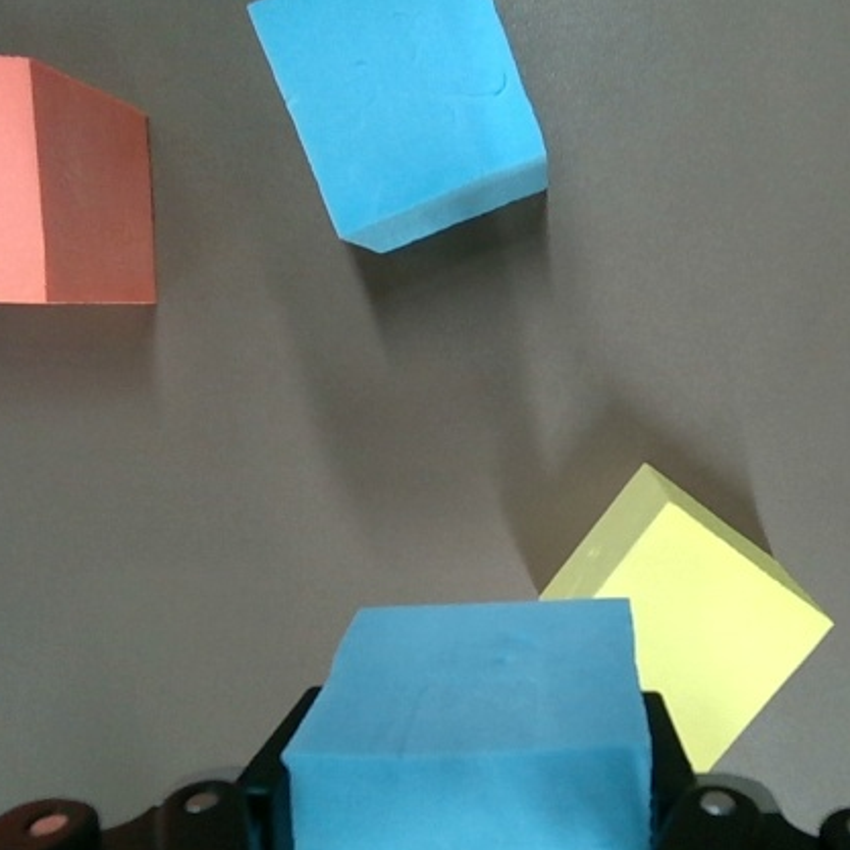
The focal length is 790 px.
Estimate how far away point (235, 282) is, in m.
0.267
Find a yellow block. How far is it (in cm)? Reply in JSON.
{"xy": [726, 626], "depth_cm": 22.5}
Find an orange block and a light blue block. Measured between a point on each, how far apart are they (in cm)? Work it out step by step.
Orange block: pixel (11, 168), depth ≈ 20.3 cm
Light blue block: pixel (388, 51), depth ≈ 19.9 cm
Difference across the image ≈ 10.3 cm
Depth difference = 20.3 − 19.9 = 0.4 cm
Distance = √(difference across the image² + depth difference²) = √(10.3² + 0.4²) = 10.3 cm
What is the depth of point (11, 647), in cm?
29.2
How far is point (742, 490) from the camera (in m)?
0.279
